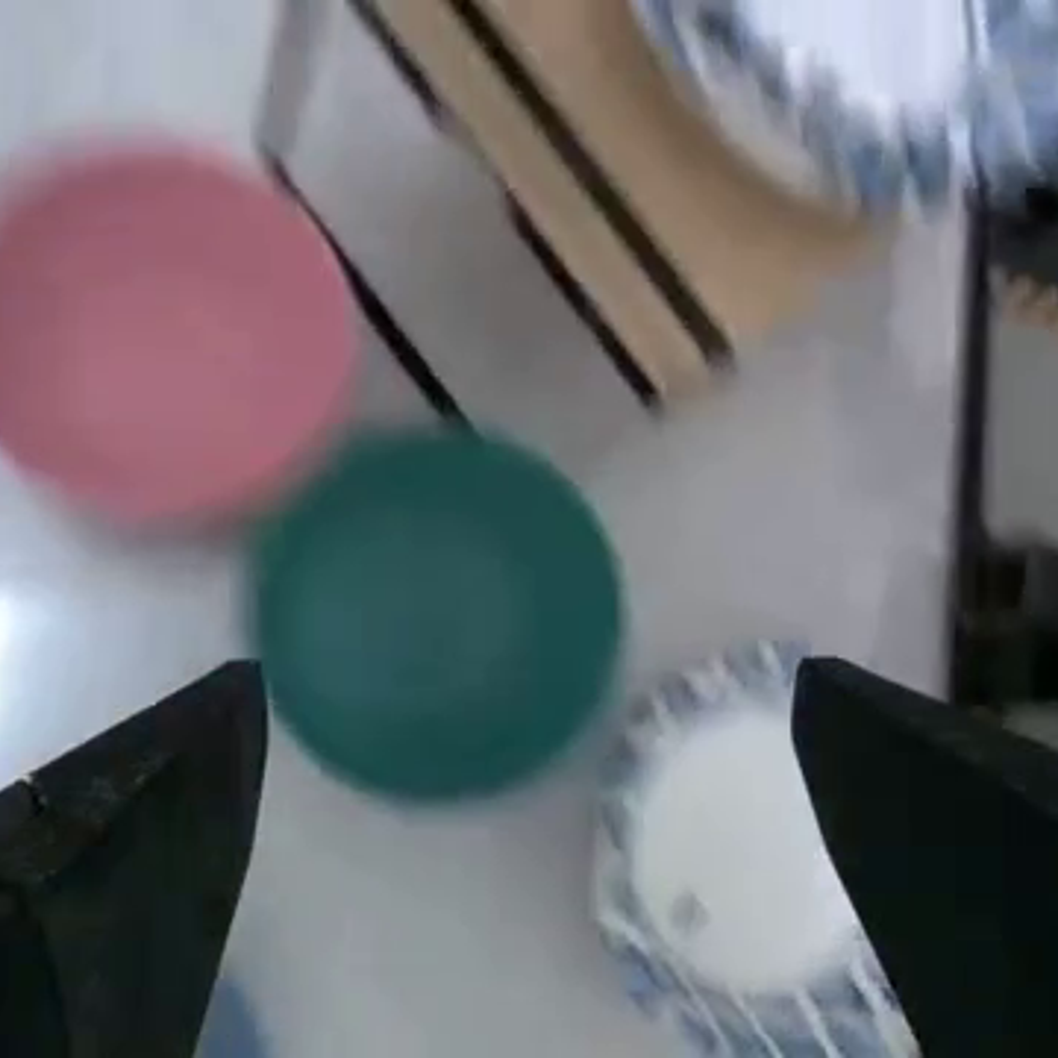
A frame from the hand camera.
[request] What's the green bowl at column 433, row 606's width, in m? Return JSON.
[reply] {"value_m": 0.15}
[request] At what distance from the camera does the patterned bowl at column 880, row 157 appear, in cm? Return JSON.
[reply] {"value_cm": 29}
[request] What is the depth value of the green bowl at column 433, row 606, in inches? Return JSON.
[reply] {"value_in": 17}
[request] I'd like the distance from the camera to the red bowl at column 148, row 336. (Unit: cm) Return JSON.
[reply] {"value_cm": 42}
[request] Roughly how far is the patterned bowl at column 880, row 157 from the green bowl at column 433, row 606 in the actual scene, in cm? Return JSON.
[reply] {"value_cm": 25}
